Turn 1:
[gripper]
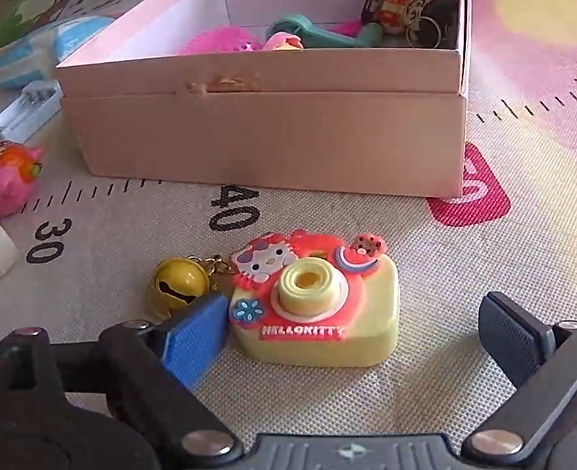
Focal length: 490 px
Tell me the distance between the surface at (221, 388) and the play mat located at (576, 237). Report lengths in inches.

Somewhere around 5.7 inches.

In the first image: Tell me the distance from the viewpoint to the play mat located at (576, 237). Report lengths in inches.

Close to 6.7 inches.

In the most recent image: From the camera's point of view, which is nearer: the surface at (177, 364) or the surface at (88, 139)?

the surface at (177, 364)

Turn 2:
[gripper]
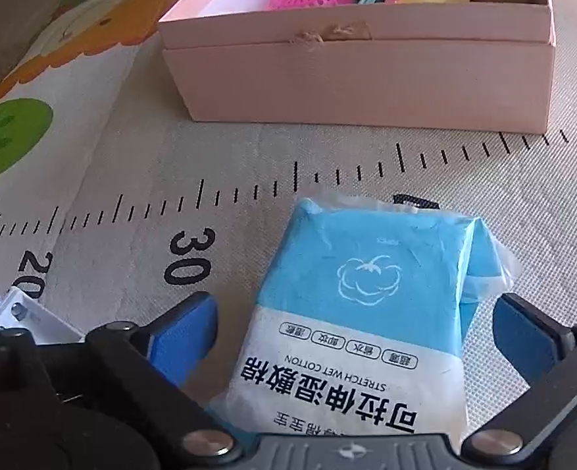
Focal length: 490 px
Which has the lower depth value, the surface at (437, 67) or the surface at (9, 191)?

That's the surface at (437, 67).

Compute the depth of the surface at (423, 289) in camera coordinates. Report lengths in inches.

Approximately 5.1 inches.

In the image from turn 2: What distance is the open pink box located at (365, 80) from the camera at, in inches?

I'd estimate 8.5 inches.

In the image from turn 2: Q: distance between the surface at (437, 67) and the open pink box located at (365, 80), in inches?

Just about 1.4 inches.

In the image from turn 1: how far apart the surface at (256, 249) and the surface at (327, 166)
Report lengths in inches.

2.1 inches or so.

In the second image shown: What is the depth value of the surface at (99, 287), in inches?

The surface at (99, 287) sits about 8.8 inches away.

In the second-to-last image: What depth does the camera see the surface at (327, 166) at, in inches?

8.1 inches or so.

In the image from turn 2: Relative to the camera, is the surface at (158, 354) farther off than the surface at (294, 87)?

no

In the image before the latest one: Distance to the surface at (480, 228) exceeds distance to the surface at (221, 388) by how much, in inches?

by 1.0 inches

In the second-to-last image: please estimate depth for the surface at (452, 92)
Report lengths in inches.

6.4 inches.

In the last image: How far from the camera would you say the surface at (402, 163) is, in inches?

8.6 inches from the camera.

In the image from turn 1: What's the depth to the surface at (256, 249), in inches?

Around 6.8 inches.

